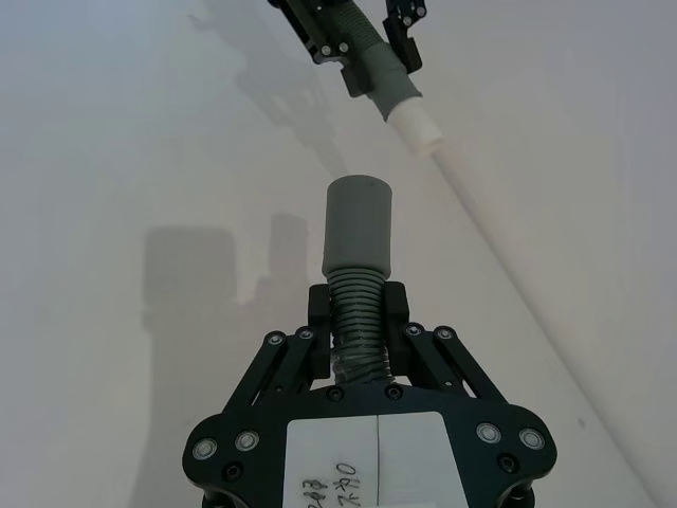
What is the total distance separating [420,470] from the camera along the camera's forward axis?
10.1 centimetres

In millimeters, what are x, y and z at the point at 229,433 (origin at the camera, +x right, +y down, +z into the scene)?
(-30, 48, 111)

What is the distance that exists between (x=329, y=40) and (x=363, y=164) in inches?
6.89

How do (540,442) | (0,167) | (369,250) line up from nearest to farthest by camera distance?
(540,442), (369,250), (0,167)

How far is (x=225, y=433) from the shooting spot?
0.363 feet

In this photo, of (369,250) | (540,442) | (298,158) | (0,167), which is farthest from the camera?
(298,158)

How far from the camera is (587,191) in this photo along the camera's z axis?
405mm

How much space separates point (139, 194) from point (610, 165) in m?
0.402

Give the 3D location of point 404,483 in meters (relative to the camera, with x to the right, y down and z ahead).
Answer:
(0.015, 0.055, 0.099)

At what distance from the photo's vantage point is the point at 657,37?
33.4 cm

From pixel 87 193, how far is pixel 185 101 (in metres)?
0.109

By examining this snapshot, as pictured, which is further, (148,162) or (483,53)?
(483,53)

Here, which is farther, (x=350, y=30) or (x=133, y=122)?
(x=133, y=122)

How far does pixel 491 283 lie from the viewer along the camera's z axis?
0.403 metres

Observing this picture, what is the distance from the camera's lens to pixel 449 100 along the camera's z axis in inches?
18.99

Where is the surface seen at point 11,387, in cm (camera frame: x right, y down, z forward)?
(-16.1, 6.6, 20.2)

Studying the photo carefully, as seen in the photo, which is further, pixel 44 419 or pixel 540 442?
pixel 44 419

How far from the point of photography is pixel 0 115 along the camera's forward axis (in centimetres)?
25.3

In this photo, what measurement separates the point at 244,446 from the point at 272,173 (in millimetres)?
251

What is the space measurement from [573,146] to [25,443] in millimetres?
471

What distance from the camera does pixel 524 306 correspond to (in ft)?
1.353

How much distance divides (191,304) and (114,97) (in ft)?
0.531

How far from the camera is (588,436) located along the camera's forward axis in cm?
37.8
